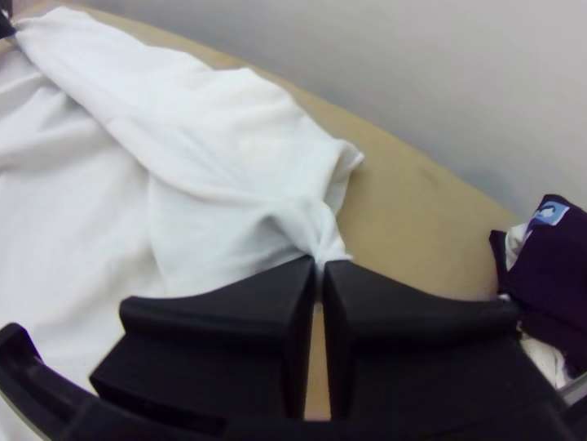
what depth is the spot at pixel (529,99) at 31.3 centimeters.
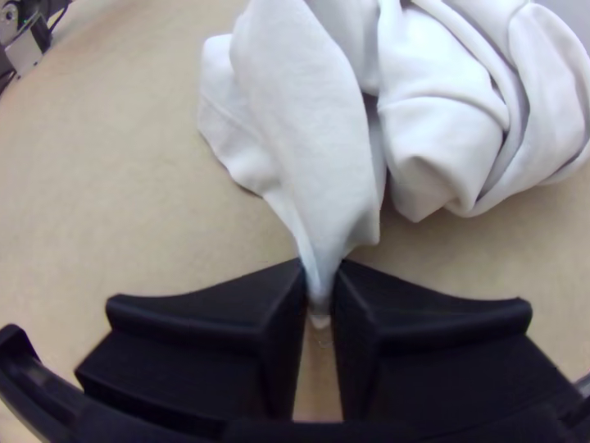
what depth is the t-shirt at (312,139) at 8.5 centimeters.
